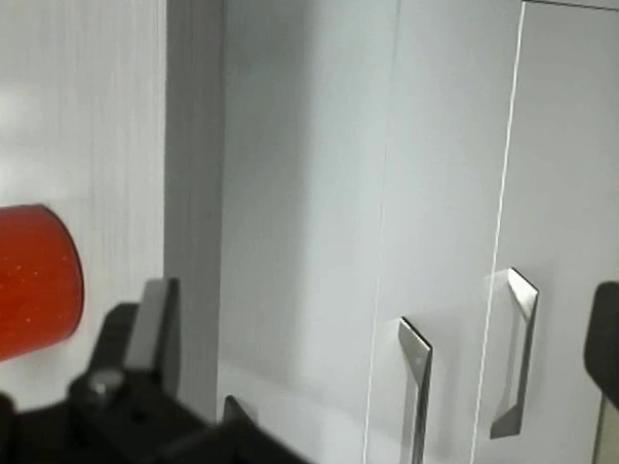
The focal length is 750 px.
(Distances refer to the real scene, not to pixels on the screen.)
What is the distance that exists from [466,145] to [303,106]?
0.221 meters

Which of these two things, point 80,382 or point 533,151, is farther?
point 533,151

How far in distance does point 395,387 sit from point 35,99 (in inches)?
14.35

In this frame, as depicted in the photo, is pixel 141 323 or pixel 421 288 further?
pixel 421 288

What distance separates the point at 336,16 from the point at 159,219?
0.223m

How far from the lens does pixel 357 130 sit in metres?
0.529

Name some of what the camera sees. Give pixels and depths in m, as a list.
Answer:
- red cup [12, 285]: 0.354 m

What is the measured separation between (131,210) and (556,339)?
676mm

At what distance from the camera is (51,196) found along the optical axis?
39.8 cm

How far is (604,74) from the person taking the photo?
0.910m

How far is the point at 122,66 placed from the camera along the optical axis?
344 millimetres

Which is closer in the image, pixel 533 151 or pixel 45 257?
pixel 45 257

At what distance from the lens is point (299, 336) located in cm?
51.1

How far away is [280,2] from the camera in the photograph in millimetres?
462

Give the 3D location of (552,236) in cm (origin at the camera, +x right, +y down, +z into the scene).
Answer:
(26.5, 0.5, 85.5)

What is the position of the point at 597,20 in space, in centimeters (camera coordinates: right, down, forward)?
(32.1, -23.8, 87.4)

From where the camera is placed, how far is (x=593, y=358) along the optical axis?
0.550 feet

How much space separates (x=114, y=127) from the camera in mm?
354
